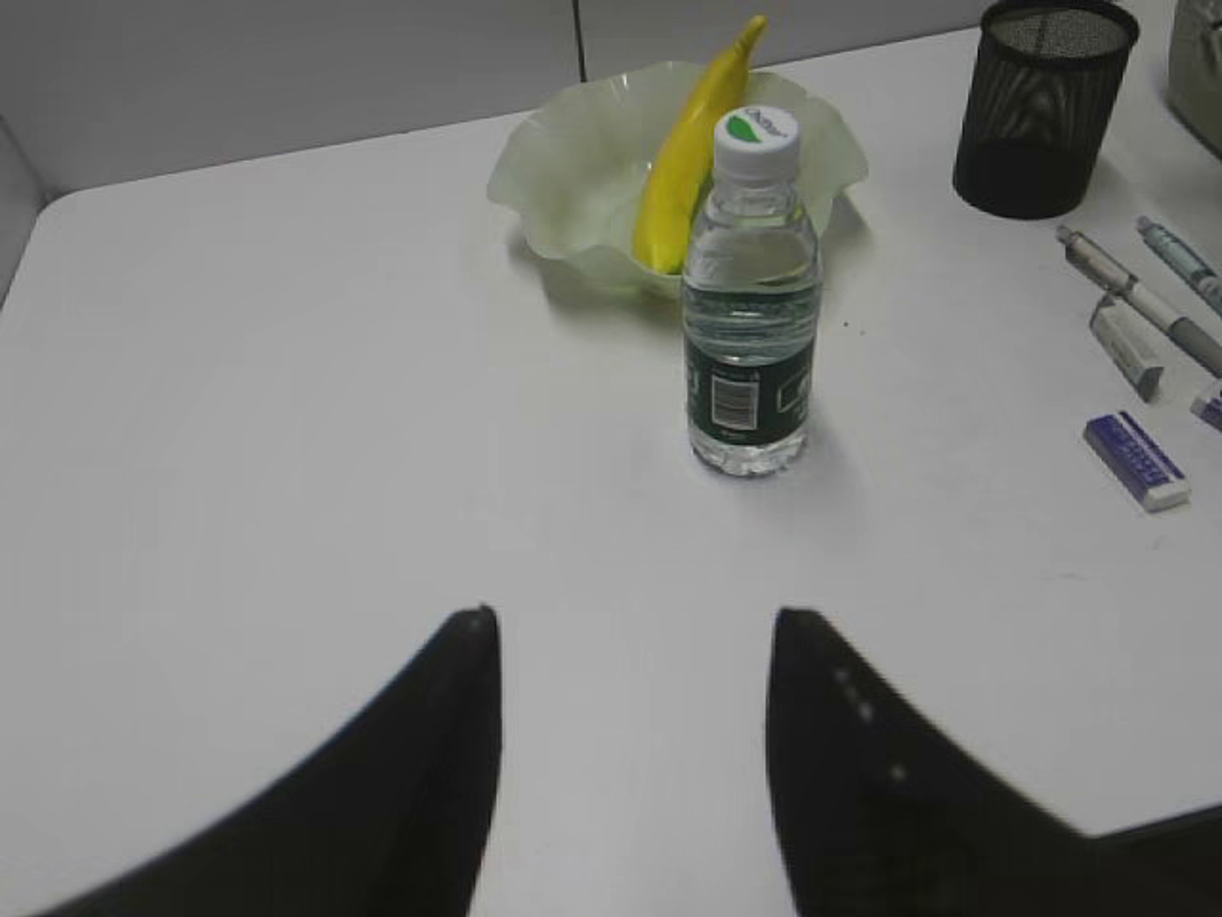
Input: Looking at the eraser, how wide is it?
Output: 23 mm.
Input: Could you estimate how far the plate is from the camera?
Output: 594 mm.
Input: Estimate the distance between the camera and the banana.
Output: 569 mm.
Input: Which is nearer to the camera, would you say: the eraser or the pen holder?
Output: The eraser.
